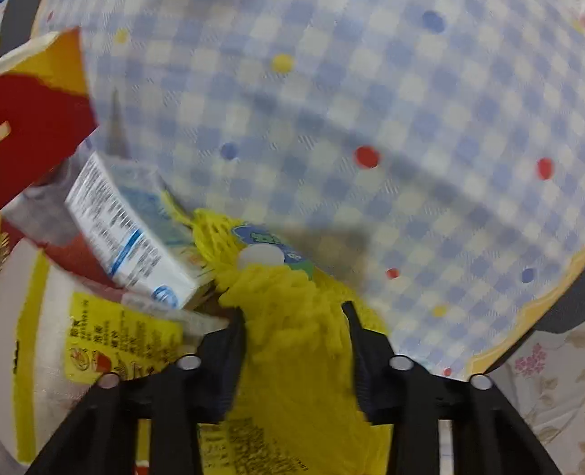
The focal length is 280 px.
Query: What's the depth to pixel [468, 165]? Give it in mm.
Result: 141 millimeters.
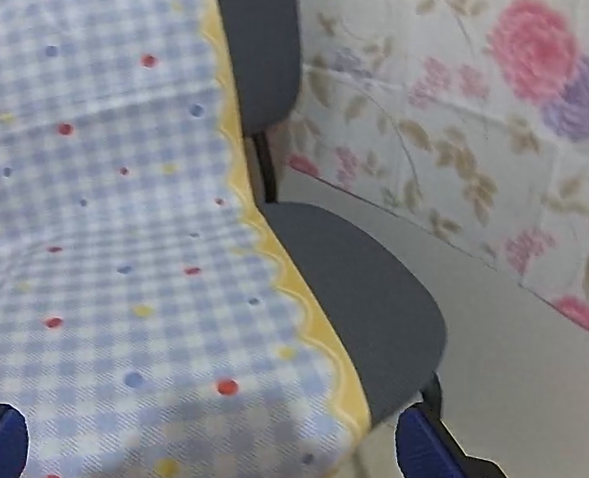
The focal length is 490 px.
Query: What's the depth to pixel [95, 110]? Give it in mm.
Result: 530 millimeters.
